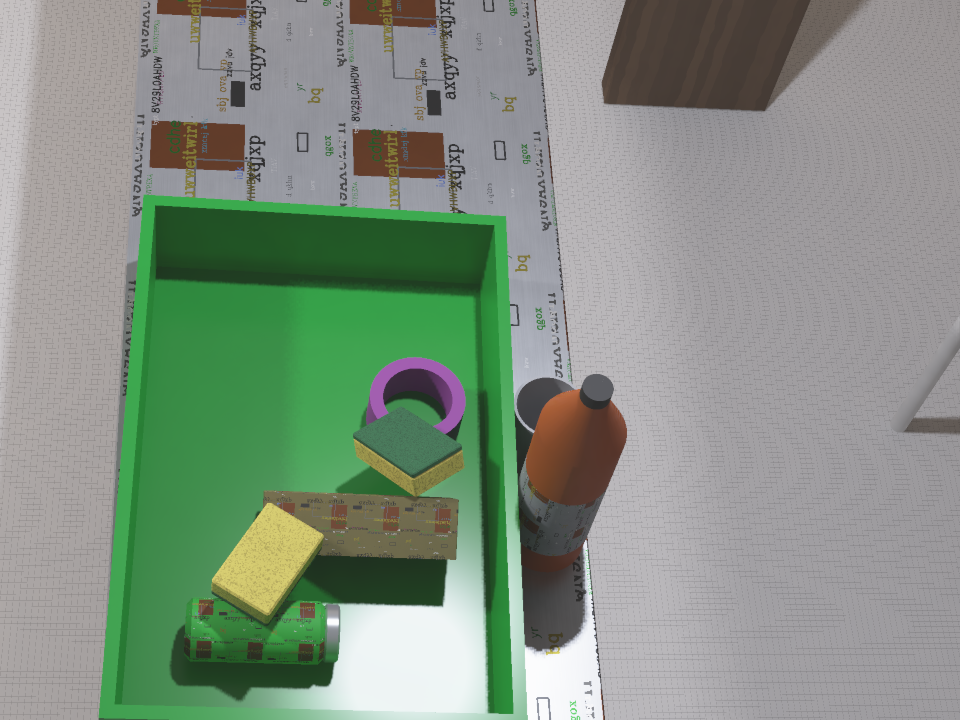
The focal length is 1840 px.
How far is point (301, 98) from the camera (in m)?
2.260
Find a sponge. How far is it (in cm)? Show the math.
Pixel: (267, 564)
Opposite edges: (236, 608), (297, 520)
Span in pixels = sqrt((297 - 236)**2 + (608 - 520)**2) = 107 px
True span ~ 10.6 cm
Distance from the camera = focal length * true span / span in pixels = 1840 * 10.6 / 107 = 182.3 cm
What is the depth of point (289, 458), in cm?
199.0
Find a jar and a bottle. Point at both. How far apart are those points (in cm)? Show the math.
Jar: at (258, 642), depth ~ 181.6 cm
Bottle: at (568, 473), depth ~ 178.1 cm
Gap across the image ~ 34.8 cm
Depth gap = 181.6 - 178.1 = 3.5 cm
Straight-line distance = sqrt(gap across the image**2 + depth gap**2) = sqrt(34.8**2 + 3.5**2) = 35.0 cm
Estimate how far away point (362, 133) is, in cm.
224.5
